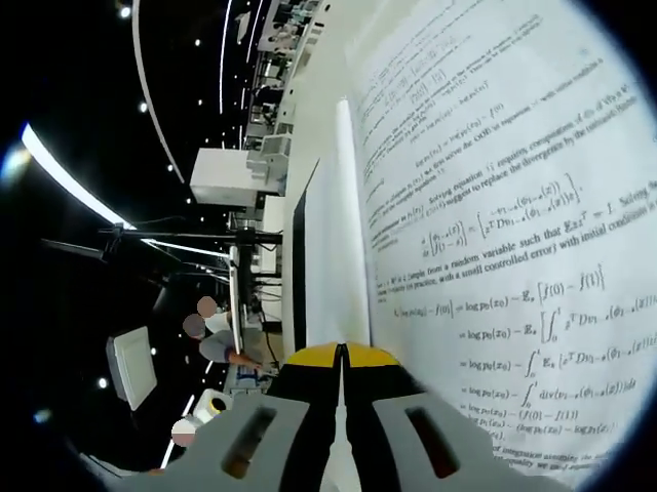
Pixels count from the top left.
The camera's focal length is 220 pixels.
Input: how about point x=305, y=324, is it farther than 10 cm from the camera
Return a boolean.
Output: true
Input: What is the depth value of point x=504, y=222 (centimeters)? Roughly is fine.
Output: 4 cm
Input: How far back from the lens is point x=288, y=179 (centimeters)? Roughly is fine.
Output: 58 cm
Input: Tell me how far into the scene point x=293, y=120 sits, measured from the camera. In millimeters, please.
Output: 2384 mm
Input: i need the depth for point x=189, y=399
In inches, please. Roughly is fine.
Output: 126 in
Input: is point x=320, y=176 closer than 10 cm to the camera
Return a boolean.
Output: false
